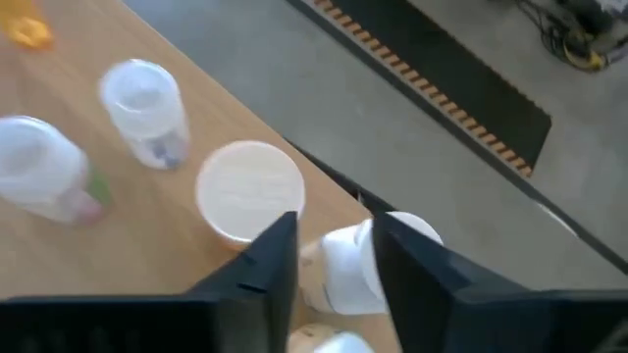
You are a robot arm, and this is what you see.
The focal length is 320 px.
Question: If you're looking at the white bottle at x=140, y=97 in the image and want to look at the white cap at x=249, y=179 next, which way do you shift your gaze, right or left?
Answer: Right

Question: Suppose the photo is turned upside down. Does the orange bottle at x=25, y=27 end up nearer the top than the white-capped bottle at x=53, y=185?
Answer: No

Question: If the white bottle at x=140, y=97 started tipping sideways toward the orange bottle at x=25, y=27, which side of the white bottle at x=140, y=97, right or left as the camera sees it, would need a brace?
Answer: Left

Question: Reading the image from its top edge downward, does the orange bottle at x=25, y=27 come after the white cap at x=249, y=179?
Answer: No

Question: To shift a digital zoom from framing the white cap at x=249, y=179 to framing the white-capped bottle at x=53, y=185, which horizontal direction must the view pan in the image, right or left?
Answer: Left

Question: Cutting away the image from the top down, is the white-capped bottle at x=53, y=185 gone before the white bottle at x=140, y=97?
Answer: No

